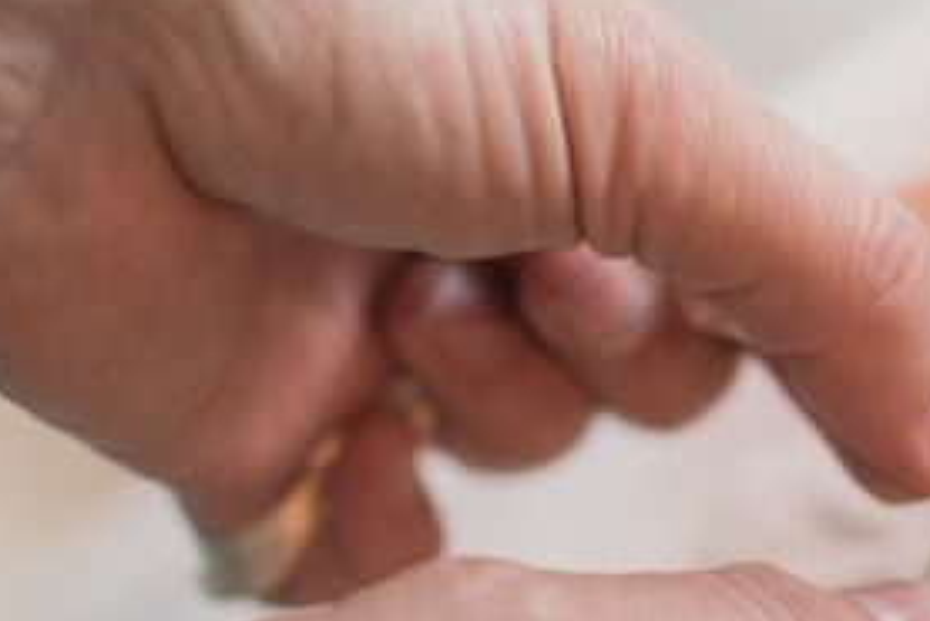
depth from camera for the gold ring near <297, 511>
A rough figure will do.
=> Close to 28 centimetres.
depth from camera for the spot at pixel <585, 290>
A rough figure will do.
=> Close to 27 centimetres.
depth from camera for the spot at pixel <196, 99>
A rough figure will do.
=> Close to 24 centimetres.
